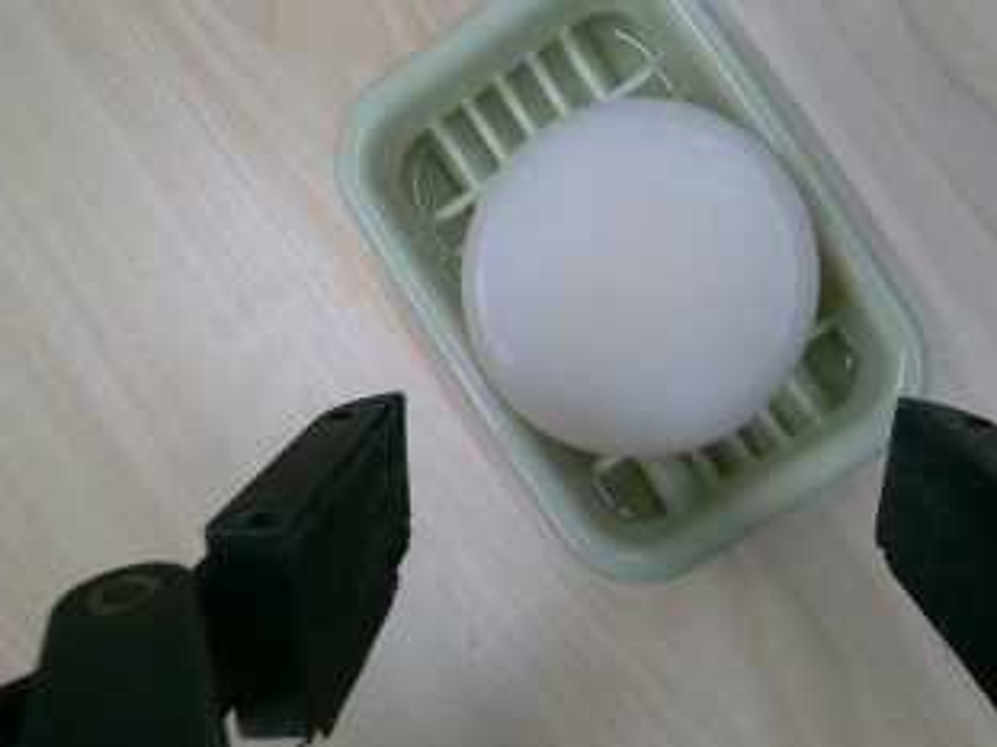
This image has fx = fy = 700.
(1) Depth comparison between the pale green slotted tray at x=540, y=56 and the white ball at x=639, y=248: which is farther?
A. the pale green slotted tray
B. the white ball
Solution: A
